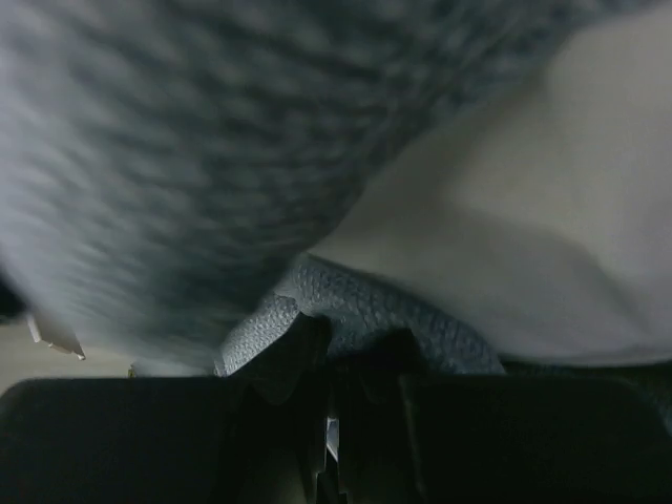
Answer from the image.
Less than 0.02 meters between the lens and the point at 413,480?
no
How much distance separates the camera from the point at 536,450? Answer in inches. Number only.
1.2
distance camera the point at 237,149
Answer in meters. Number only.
0.064
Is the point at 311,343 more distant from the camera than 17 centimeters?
no
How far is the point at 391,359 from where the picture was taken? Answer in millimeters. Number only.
89
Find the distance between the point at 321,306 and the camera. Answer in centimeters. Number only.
10.7
